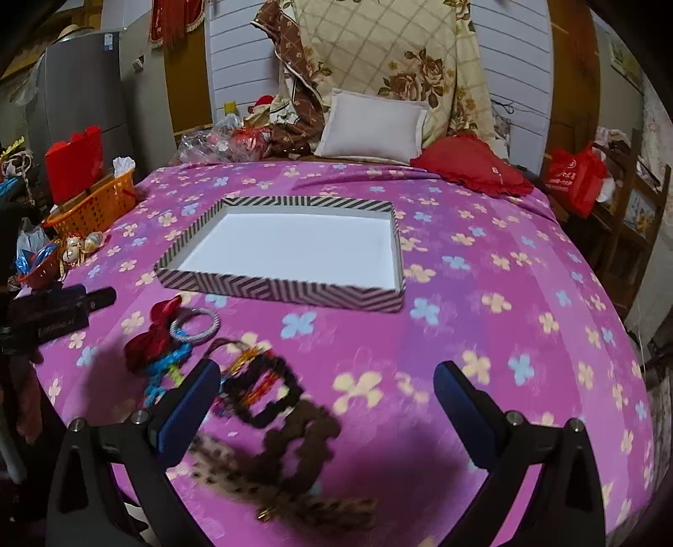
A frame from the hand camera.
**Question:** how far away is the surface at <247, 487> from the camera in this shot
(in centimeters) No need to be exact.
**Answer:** 13 cm

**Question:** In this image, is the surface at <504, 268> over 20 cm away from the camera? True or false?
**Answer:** true

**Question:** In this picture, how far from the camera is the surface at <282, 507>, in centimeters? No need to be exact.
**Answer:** 13 cm

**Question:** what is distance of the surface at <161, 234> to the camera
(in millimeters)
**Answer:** 449 mm

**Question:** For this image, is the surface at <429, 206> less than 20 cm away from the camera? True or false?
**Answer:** false

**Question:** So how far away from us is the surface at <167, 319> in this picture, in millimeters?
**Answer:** 250 mm

